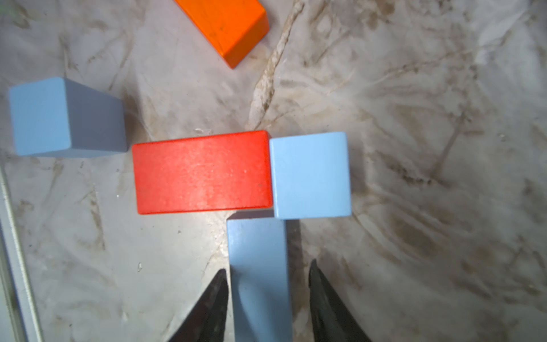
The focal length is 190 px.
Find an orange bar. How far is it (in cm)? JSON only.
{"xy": [232, 23], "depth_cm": 9.1}
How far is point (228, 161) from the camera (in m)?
0.08
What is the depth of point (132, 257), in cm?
11.5
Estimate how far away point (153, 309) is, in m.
0.12
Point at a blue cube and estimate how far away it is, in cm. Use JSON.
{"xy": [310, 160], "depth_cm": 7.3}
